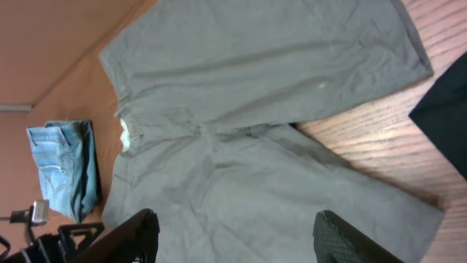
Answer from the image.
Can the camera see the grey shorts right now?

Yes

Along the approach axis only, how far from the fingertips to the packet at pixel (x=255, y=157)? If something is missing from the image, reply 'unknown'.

unknown

